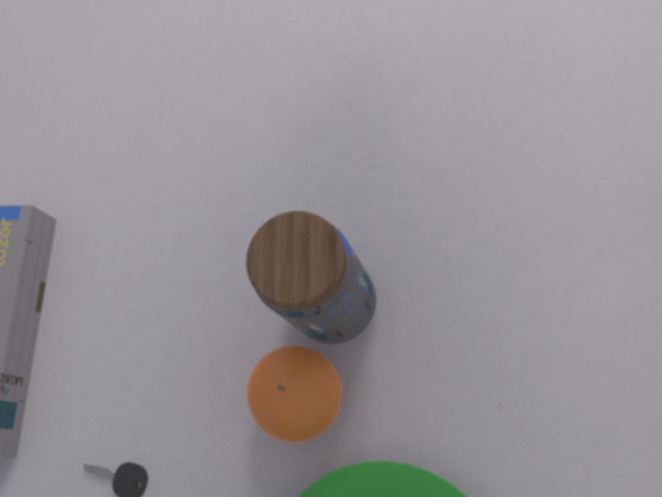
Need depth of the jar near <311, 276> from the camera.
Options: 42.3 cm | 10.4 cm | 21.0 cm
42.3 cm
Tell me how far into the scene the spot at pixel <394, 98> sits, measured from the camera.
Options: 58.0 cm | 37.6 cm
58.0 cm
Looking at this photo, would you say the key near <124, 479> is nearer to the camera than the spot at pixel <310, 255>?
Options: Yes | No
No
